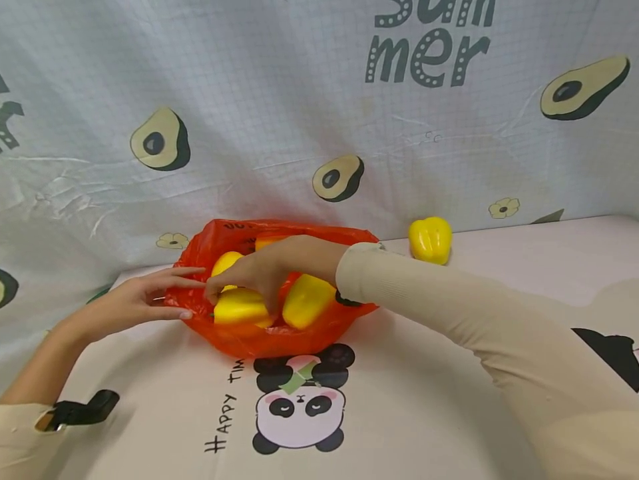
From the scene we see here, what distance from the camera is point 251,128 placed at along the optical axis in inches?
18.36

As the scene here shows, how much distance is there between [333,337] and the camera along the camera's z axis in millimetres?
420

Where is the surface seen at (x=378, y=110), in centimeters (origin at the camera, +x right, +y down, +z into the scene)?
(8.2, -19.9, 43.8)

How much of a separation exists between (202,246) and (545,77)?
0.568 meters

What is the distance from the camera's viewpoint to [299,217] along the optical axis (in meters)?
0.580

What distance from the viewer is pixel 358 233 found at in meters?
0.451

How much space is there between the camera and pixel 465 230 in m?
0.591

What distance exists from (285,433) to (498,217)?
515 mm

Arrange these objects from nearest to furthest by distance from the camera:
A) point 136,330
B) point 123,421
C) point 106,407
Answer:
point 106,407 < point 123,421 < point 136,330

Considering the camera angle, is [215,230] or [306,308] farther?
[215,230]

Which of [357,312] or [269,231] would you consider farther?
[269,231]

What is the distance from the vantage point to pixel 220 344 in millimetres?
435

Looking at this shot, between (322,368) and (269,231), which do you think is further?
(269,231)

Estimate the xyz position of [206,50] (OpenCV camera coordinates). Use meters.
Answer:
(-0.139, -0.259, 0.401)

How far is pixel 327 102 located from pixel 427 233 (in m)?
0.274

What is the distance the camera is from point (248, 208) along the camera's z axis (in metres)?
0.576

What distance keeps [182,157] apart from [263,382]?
0.383 metres

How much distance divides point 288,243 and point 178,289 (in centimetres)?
18.6

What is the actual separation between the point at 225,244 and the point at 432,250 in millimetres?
353

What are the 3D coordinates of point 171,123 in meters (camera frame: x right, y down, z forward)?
(-0.210, -0.184, 0.465)

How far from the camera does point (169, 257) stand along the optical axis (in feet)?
2.086

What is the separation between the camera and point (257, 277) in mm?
406

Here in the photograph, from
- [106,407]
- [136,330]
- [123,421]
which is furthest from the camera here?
[136,330]
